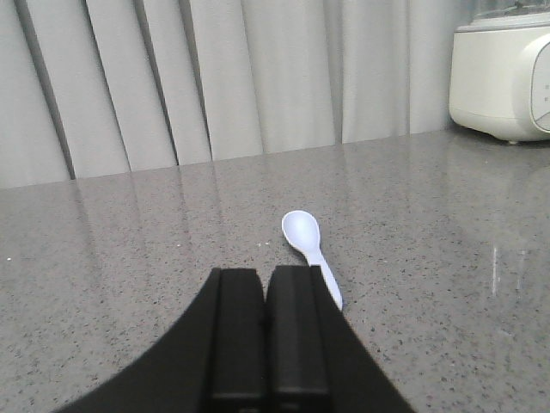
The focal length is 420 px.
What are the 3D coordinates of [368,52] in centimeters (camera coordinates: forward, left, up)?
(71.8, -17.4, 23.0)

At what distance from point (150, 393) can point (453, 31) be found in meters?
0.779

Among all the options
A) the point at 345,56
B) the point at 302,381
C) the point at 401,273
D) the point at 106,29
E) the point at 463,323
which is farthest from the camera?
the point at 345,56

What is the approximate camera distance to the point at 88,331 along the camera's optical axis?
330 millimetres

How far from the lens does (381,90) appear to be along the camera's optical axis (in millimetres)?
747

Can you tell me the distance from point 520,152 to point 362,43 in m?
0.295

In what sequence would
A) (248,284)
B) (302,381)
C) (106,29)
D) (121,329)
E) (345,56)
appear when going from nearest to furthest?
(302,381) → (248,284) → (121,329) → (106,29) → (345,56)

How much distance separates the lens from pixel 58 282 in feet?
1.337

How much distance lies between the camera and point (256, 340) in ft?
0.272

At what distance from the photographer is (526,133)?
60.1 cm

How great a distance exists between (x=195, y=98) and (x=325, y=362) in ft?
2.211

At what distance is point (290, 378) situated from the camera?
7.1 centimetres

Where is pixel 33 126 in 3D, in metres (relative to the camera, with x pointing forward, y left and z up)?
(0.714, 0.386, 0.105)

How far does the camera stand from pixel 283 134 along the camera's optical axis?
2.514ft

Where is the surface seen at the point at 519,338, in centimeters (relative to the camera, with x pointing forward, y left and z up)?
(27.2, -16.2, -9.6)

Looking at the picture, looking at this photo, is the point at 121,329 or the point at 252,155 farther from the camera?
the point at 252,155

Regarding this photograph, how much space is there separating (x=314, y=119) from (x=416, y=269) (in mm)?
437

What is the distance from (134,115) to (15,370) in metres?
0.482

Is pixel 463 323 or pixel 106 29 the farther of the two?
pixel 106 29

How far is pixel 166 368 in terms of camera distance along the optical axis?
71 mm

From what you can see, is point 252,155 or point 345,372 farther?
point 252,155

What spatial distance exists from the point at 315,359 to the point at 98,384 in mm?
252

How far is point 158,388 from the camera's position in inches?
2.58
